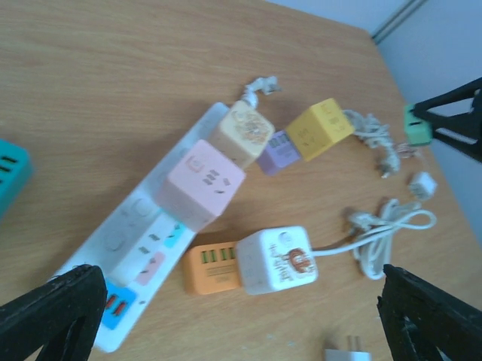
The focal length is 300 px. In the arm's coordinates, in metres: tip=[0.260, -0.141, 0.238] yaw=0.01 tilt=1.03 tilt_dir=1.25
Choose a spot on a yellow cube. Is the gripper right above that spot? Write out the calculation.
Yellow cube: at (324, 125)
Spot straight below the gripper: (130, 314)
Offset right in the picture ≈ 0.189 m
Offset up in the picture ≈ 0.227 m
Picture right, in the arm's axes = (cos(yaw), sin(yaw)) = (cos(0.01), sin(0.01)) = (1.000, 0.010)
Picture up, in the arm's axes = (-sin(yaw), cos(yaw)) = (-0.010, 1.000)
Move = offset right * picture right + offset up * picture up = 0.189 * (1.000, 0.010) + 0.227 * (-0.010, 1.000) = (0.187, 0.229) m
Target = tip + move = (0.260, -0.141) + (0.187, 0.229) = (0.447, 0.088) m
Distance to move = sqrt(0.187^2 + 0.229^2) = 0.296 m
Lined up (within 0.02 m)? 0.296 >= 0.02, so no
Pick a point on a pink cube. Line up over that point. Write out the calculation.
Pink cube: at (198, 189)
Spot straight below the gripper: (130, 314)
Offset right in the picture ≈ 0.030 m
Offset up in the picture ≈ 0.100 m
Picture right, in the arm's axes = (cos(yaw), sin(yaw)) = (cos(0.01), sin(0.01)) = (1.000, 0.010)
Picture up, in the arm's axes = (-sin(yaw), cos(yaw)) = (-0.010, 1.000)
Move = offset right * picture right + offset up * picture up = 0.030 * (1.000, 0.010) + 0.100 * (-0.010, 1.000) = (0.029, 0.100) m
Target = tip + move = (0.260, -0.141) + (0.029, 0.100) = (0.289, -0.041) m
Distance to move = sqrt(0.029^2 + 0.100^2) = 0.104 m
Lined up before moving (within 0.02 m)? 0.104 >= 0.02, so no
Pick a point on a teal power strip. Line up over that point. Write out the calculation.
Teal power strip: at (16, 165)
Spot straight below the gripper: (130, 314)
Offset right in the picture ≈ -0.119 m
Offset up in the picture ≈ 0.114 m
Picture right, in the arm's axes = (cos(yaw), sin(yaw)) = (cos(0.01), sin(0.01)) = (1.000, 0.010)
Picture up, in the arm's axes = (-sin(yaw), cos(yaw)) = (-0.010, 1.000)
Move = offset right * picture right + offset up * picture up = -0.119 * (1.000, 0.010) + 0.114 * (-0.010, 1.000) = (-0.120, 0.113) m
Target = tip + move = (0.260, -0.141) + (-0.120, 0.113) = (0.140, -0.028) m
Distance to move = sqrt((-0.120)^2 + 0.113^2) = 0.165 m
Lined up before moving (within 0.02 m)? 0.165 >= 0.02, so no
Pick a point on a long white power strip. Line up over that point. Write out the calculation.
Long white power strip: at (138, 222)
Spot straight below the gripper: (130, 314)
Offset right in the picture ≈ -0.008 m (measured in the arm's xy plane; from this camera angle, the point appears right of the landing spot)
Offset up in the picture ≈ 0.081 m
Picture right, in the arm's axes = (cos(yaw), sin(yaw)) = (cos(0.01), sin(0.01)) = (1.000, 0.010)
Picture up, in the arm's axes = (-sin(yaw), cos(yaw)) = (-0.010, 1.000)
Move = offset right * picture right + offset up * picture up = -0.008 * (1.000, 0.010) + 0.081 * (-0.010, 1.000) = (-0.009, 0.081) m
Target = tip + move = (0.260, -0.141) + (-0.009, 0.081) = (0.251, -0.060) m
Distance to move = sqrt((-0.009)^2 + 0.081^2) = 0.081 m
Lined up before moving (within 0.02 m)? 0.081 >= 0.02, so no
